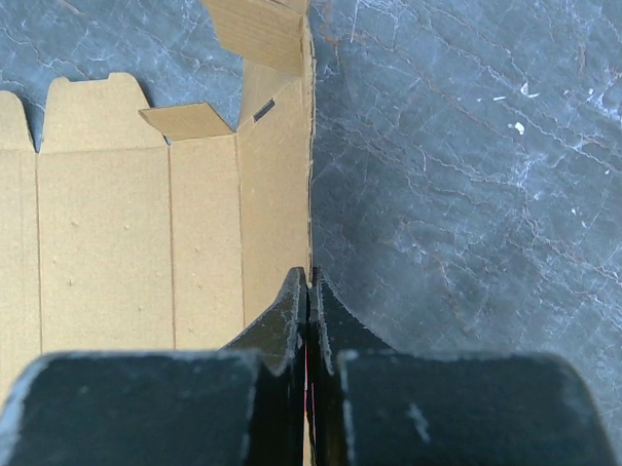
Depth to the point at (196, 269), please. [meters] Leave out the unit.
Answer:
0.258
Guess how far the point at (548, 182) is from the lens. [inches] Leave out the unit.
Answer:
10.1
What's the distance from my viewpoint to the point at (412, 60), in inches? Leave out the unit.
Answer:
10.2
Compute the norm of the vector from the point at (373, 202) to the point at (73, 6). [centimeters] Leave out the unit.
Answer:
23.9
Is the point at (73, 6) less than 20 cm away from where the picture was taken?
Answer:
No.
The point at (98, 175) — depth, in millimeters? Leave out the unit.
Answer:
262
